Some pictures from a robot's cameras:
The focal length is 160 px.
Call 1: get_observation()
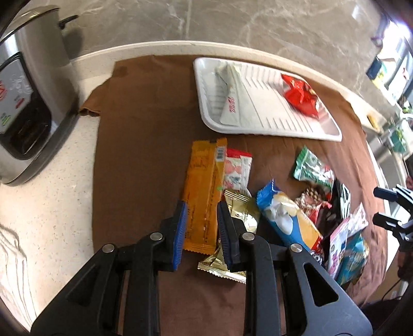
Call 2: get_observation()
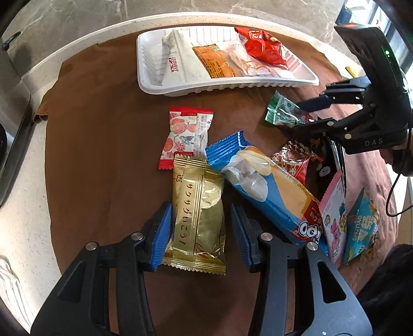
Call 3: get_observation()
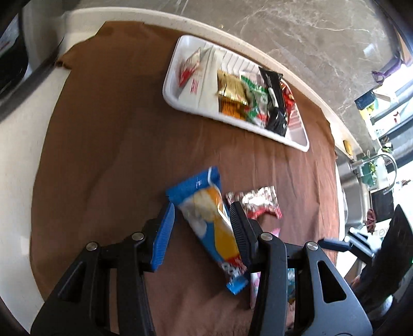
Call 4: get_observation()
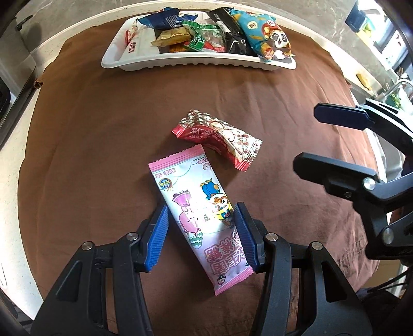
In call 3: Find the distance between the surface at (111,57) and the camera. 16.7 cm.
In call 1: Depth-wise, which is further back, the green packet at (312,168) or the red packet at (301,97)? The red packet.
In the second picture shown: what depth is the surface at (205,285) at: 10.1 cm.
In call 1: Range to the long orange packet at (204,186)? 15.9 cm.
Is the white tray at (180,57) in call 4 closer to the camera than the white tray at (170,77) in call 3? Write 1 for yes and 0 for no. 1
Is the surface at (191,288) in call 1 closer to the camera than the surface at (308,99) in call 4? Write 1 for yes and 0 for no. 1
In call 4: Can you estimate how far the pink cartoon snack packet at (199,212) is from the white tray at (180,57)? 16.2 cm.
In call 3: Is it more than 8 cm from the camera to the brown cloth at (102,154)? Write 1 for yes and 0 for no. 1
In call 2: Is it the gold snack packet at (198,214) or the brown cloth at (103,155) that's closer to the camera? The gold snack packet.
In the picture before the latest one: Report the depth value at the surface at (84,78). 14.4 cm.
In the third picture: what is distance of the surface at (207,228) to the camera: 14.1 cm.
